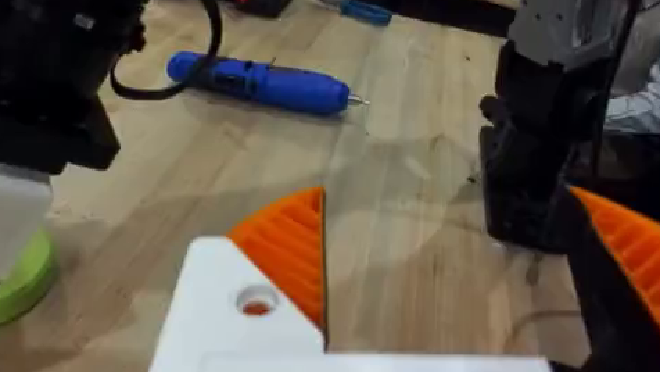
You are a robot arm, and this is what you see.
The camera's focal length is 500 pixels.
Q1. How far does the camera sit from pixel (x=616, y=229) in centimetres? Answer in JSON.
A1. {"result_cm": 14.1}

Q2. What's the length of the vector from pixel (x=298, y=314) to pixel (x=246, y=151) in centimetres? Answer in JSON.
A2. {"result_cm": 39.6}

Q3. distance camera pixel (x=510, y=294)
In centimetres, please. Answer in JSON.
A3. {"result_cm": 39.0}

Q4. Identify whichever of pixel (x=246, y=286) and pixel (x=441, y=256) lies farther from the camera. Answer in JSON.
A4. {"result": "pixel (x=441, y=256)"}

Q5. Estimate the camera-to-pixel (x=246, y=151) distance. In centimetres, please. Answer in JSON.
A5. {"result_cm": 48.7}

